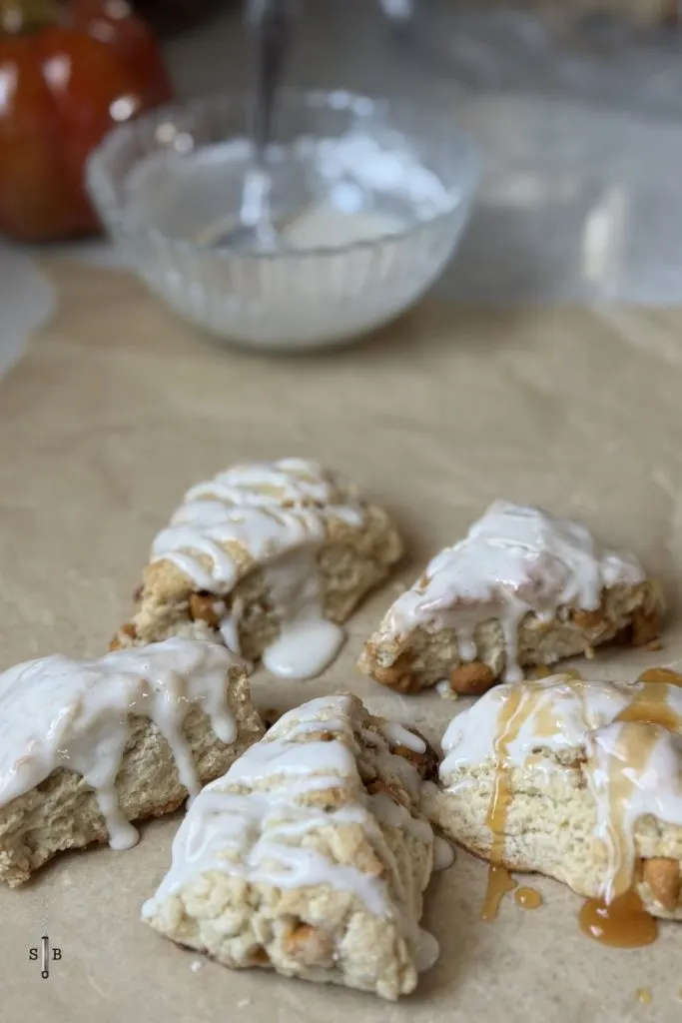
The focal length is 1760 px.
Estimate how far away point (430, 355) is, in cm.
62.6
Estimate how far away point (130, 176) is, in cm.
65.3
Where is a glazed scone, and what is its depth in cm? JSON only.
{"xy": [511, 605], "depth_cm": 47.2}
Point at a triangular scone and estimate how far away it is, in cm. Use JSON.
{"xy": [310, 855], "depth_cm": 40.3}
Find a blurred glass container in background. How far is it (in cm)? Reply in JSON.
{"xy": [315, 167], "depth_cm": 68.3}
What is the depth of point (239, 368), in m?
0.620
